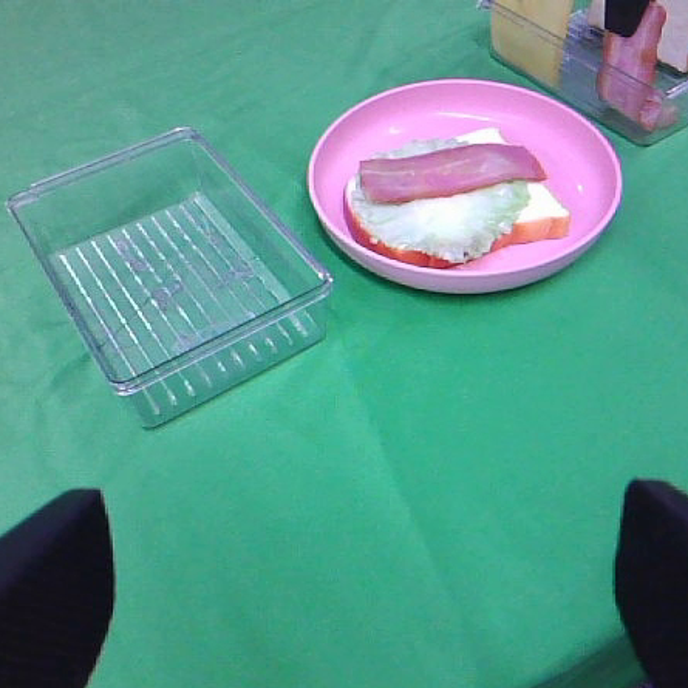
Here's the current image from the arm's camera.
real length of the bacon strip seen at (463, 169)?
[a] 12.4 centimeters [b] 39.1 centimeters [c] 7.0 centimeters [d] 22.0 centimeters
a
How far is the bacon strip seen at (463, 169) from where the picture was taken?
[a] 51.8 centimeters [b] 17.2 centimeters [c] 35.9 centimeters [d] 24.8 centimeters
a
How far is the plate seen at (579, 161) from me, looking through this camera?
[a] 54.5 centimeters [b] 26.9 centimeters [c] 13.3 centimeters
a
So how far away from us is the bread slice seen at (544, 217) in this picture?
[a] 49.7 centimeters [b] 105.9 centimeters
a
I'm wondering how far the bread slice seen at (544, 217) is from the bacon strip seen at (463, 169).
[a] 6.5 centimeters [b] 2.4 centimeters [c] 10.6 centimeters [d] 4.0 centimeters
a
